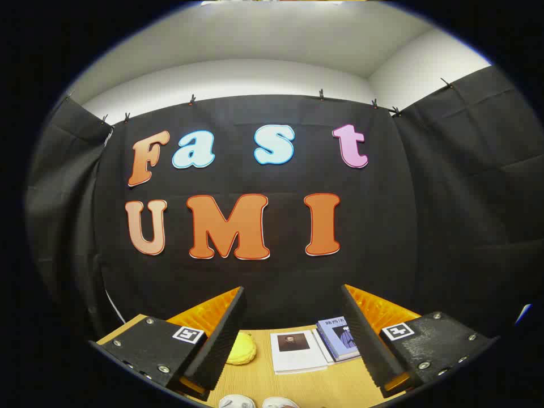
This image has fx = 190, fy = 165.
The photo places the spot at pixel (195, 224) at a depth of 70.2 centimetres.
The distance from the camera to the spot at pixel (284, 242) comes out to 69.3 centimetres.
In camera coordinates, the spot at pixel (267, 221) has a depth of 70.8 centimetres.
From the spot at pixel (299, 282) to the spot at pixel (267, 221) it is 30.5 centimetres.
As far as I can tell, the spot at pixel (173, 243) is 68.8 centimetres from the camera.
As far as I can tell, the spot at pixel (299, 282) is 66.2 centimetres from the camera.
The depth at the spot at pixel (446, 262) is 52.7 centimetres.
